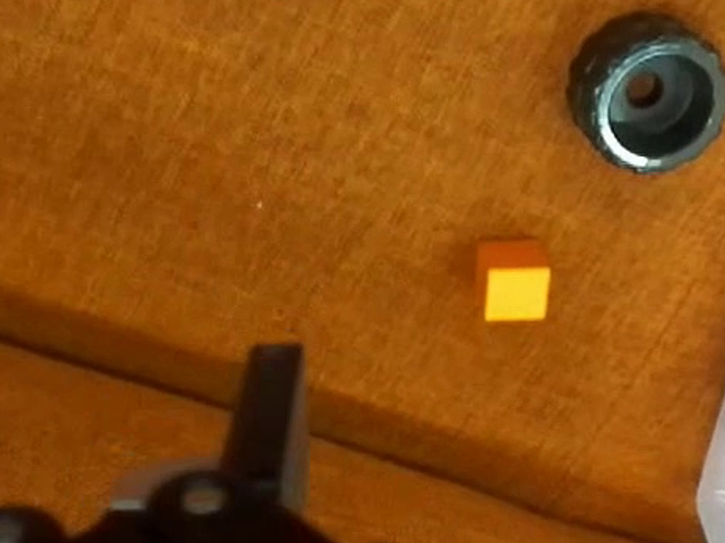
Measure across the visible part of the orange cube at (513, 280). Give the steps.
True size ≈ 3.6 cm
Edge pixels: (513, 238), (513, 323)
Size in pixels = 323 - 238 = 85 px
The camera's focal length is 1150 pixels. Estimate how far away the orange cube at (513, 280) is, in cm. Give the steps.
Distance = focal length * true size / size in pixels = 1150 * 3.6 / 85 = 48.7 cm
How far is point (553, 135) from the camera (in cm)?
47.8
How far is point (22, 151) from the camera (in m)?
0.453
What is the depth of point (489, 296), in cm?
47.9
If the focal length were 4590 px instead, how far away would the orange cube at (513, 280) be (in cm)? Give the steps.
Distance = focal length * true size / size in pixels = 4590 * 3.6 / 85 = 194.4 cm
